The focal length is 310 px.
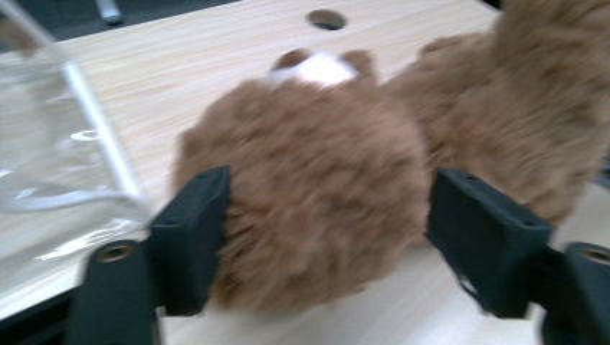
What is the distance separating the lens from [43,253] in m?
0.192

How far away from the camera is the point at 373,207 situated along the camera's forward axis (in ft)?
0.309

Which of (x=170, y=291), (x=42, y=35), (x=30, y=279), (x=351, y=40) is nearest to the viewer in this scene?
(x=170, y=291)

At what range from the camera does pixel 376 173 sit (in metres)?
0.092

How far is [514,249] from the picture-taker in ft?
0.219

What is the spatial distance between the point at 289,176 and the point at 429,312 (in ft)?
0.525

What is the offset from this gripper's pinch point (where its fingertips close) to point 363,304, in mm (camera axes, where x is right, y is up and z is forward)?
(27, -76, 83)

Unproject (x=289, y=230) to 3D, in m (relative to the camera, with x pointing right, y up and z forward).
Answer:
(-0.004, -0.017, 0.091)

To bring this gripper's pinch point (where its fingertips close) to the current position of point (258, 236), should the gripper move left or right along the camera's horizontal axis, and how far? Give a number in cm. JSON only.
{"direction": "left", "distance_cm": 2.3}

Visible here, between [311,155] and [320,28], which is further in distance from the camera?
[320,28]

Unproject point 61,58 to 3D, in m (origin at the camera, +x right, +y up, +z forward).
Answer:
(-0.234, 0.110, 0.297)

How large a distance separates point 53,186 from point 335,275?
0.225 m

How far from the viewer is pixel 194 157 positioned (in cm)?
11.3

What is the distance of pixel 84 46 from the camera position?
0.313 metres

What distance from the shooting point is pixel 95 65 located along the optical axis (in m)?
0.299

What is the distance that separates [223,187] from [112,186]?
18.0 centimetres

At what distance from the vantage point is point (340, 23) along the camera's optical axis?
15.47 inches

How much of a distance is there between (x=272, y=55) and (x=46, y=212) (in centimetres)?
24.2

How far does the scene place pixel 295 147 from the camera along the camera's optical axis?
0.095 m

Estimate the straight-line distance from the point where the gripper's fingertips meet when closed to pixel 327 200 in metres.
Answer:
0.021

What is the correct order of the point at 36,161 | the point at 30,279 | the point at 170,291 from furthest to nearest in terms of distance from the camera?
the point at 36,161 > the point at 30,279 > the point at 170,291

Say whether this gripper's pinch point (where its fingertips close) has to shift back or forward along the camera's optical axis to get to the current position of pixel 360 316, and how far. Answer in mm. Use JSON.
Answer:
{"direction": "forward", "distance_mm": 78}

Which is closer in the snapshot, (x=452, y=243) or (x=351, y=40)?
(x=452, y=243)

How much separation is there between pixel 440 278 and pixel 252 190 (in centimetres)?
17.3

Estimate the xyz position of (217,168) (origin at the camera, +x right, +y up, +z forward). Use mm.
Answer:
(-26, 1, 93)

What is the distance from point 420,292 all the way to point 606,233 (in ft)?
0.561

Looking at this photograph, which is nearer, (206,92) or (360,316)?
(360,316)
